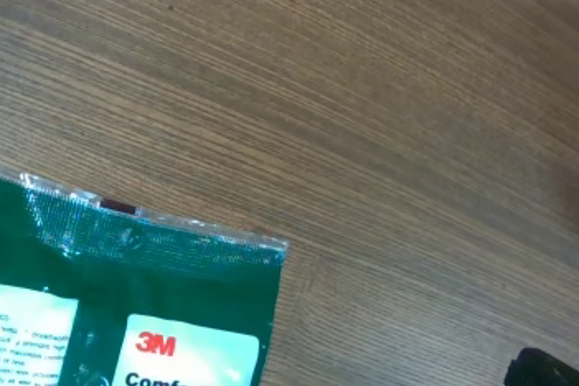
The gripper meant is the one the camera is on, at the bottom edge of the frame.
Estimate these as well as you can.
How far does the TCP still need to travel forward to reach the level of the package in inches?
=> 3.8
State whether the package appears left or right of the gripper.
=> left
